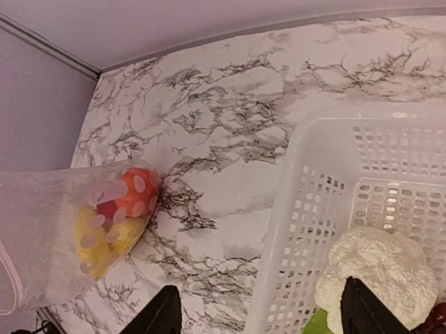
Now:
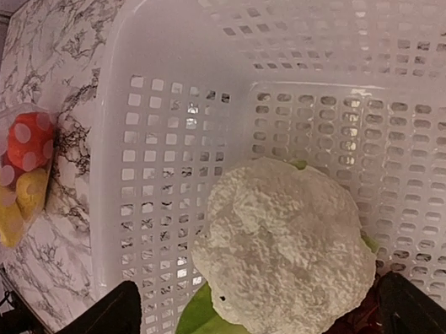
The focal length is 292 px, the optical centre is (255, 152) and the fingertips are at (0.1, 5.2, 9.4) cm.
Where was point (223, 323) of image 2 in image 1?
out of view
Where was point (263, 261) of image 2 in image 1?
[381, 280]
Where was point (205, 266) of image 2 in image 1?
[337, 289]
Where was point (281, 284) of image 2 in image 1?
[391, 293]
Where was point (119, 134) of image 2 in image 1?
[293, 202]
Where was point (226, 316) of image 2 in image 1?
[339, 329]
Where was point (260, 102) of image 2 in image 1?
[362, 191]
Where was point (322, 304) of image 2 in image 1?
[411, 307]
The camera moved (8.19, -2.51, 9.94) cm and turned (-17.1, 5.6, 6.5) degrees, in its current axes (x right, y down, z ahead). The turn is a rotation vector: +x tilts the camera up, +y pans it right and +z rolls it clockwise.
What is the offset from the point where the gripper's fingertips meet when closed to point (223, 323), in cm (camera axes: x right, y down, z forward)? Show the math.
Same point in image 1: out of view, so can't triangulate
Depth by eye ≈ 16.6 cm
Right of the camera ≈ -2.1 cm
Down from the camera ≈ 11.1 cm
From the fingertips = (right, down, depth) − fingertips = (-2.1, 11.1, 16.6) − (0.1, 5.2, 9.4) = (-2.2, 5.9, 7.2) cm
Between the fingers? no
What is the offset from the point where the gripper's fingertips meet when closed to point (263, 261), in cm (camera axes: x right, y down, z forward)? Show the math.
Same point in image 1: (381, 280)
Lens distortion: too large to triangulate
Depth by eye ≈ 13.1 cm
Right of the camera ≈ 0.4 cm
Down from the camera ≈ 5.2 cm
From the fingertips = (right, down, depth) − fingertips = (0.4, 5.2, 13.1) − (0.1, 5.2, 9.4) = (0.3, 0.0, 3.7) cm
Between the fingers? no
